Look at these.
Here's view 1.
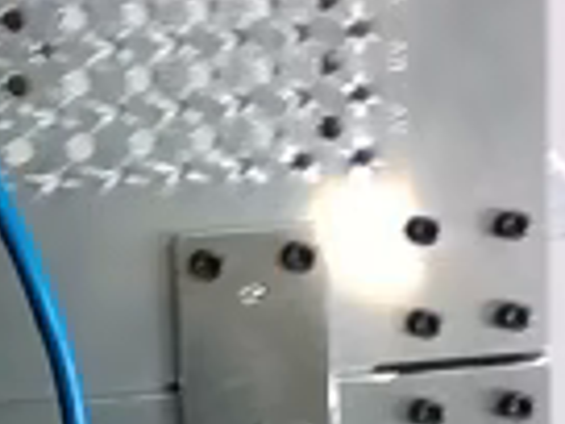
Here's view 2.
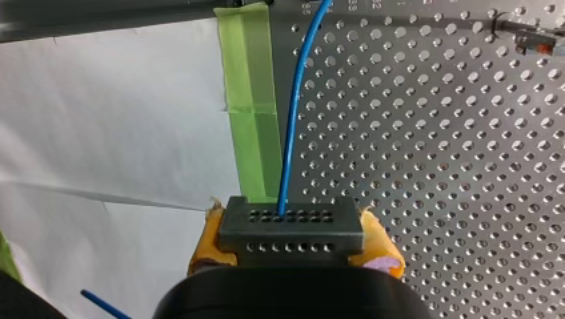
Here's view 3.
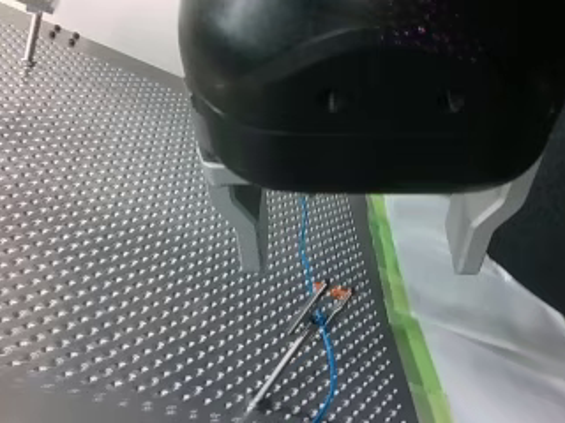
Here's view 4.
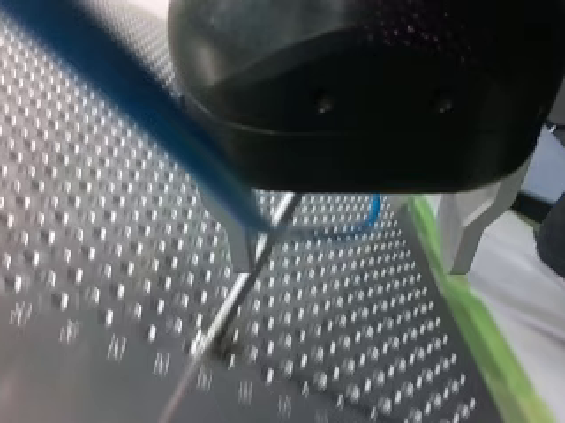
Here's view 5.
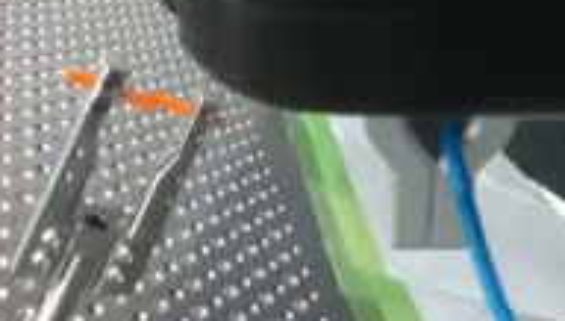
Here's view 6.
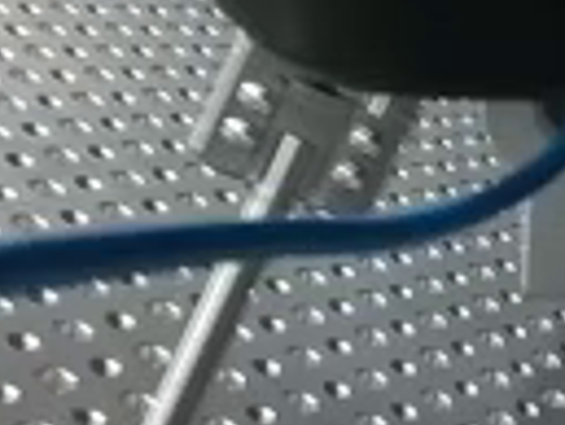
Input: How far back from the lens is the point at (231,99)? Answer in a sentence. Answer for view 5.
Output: Along the camera's viewing axis, the point at (231,99) is 64 centimetres out.
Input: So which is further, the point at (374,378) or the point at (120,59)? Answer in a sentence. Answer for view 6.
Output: Between the point at (374,378) and the point at (120,59), the one lying at greater depth is the point at (120,59).
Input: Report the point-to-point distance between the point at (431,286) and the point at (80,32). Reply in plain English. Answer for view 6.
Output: Straight-line distance, the point at (431,286) to the point at (80,32): 16 centimetres.
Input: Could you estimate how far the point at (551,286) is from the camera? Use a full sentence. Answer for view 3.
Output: The camera's distance to the point at (551,286) comes out to 96 centimetres.
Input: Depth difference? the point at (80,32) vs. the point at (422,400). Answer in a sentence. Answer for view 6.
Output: From the viewpoint, the point at (80,32) is farther than the point at (422,400) by approximately 12 centimetres.
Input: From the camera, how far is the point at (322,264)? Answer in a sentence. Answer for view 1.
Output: Relative to the camera, the point at (322,264) sits at a depth of 41 centimetres.
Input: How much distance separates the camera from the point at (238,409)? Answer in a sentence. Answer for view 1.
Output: From the lens, the point at (238,409) is about 40 centimetres away.
